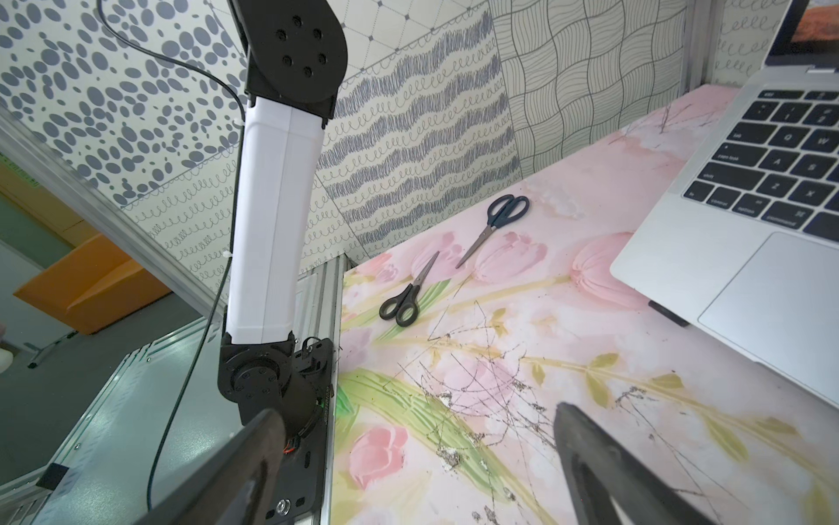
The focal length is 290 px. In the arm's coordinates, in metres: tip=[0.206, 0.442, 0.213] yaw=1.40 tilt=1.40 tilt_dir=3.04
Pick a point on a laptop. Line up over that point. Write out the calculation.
Laptop: pixel (729, 254)
Where the gripper would land: below the image
Gap right in the image ~ 0.227 m
Gap up in the image ~ 0.156 m
Image right, in the arm's axes = (cos(yaw), sin(yaw)) = (cos(1.40), sin(1.40)) = (0.170, 0.985)
Image up, in the arm's axes = (-sin(yaw), cos(yaw)) = (-0.985, 0.170)
Move = gap right * image right + gap up * image up = 0.227 * (0.170, 0.985) + 0.156 * (-0.985, 0.170) = (-0.115, 0.250) m
Goal = tip + move = (0.206, 0.442) + (-0.115, 0.250) = (0.091, 0.692) m
Length of the move = sqrt((-0.115)**2 + 0.250**2) = 0.275 m
Lined up already (within 0.02 m)? 0.275 >= 0.02, so no
